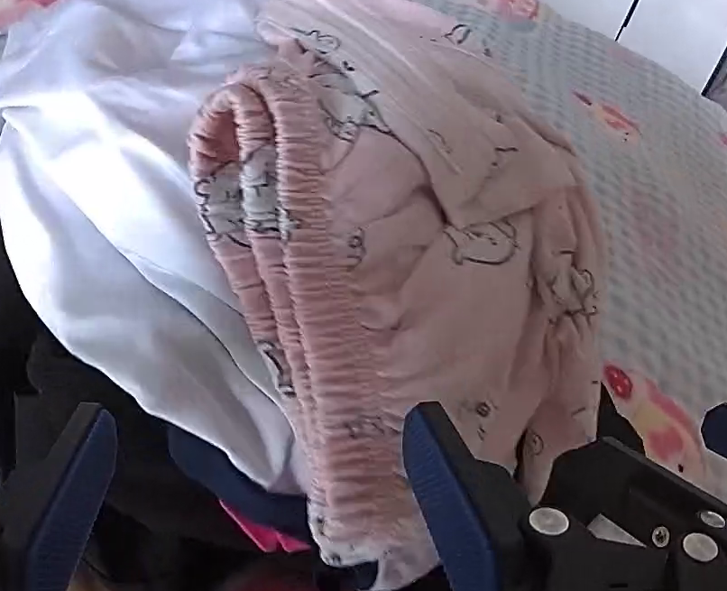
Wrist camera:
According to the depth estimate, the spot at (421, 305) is 166 mm from the camera.
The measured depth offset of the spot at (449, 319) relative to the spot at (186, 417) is 30 mm.
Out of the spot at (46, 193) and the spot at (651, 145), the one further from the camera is the spot at (651, 145).
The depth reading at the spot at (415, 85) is 190 mm.
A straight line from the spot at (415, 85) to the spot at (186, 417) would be 136 mm long.
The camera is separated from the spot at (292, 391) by 145 mm.
